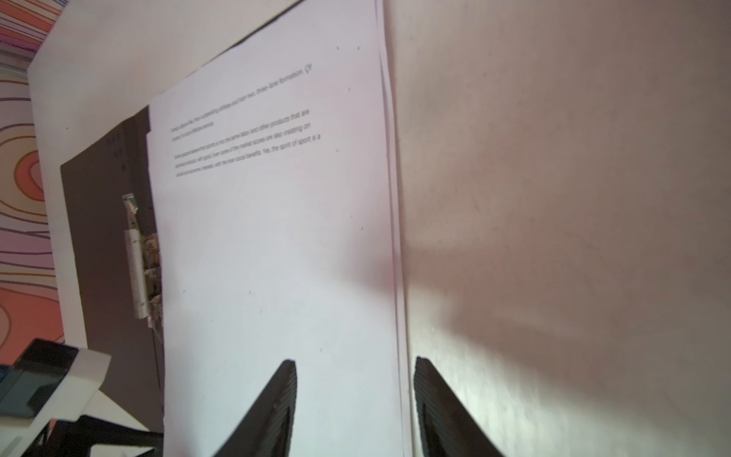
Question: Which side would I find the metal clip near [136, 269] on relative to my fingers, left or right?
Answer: left

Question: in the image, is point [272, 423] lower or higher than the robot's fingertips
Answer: lower

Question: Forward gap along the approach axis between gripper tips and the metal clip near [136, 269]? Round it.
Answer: 0.12m

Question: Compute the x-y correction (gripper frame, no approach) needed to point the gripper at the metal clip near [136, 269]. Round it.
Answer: left 0.18m, then down 0.04m

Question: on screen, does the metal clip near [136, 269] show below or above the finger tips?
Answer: above

